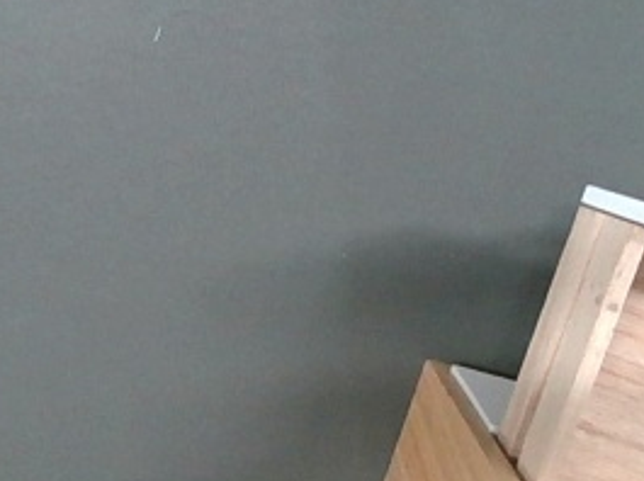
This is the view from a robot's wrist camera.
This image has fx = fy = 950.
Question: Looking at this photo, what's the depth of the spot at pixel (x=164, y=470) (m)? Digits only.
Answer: 0.591

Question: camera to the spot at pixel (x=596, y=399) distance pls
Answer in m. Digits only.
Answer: 0.469

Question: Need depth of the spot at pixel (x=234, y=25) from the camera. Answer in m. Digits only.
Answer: 0.542

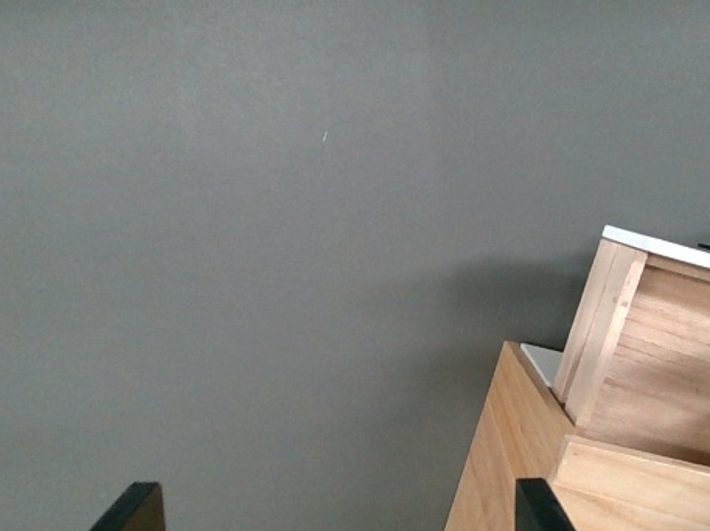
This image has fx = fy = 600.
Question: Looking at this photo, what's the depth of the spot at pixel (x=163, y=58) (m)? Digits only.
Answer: 0.539

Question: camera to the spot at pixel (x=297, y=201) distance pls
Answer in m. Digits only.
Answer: 0.557

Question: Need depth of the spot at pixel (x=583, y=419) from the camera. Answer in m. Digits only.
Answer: 0.395

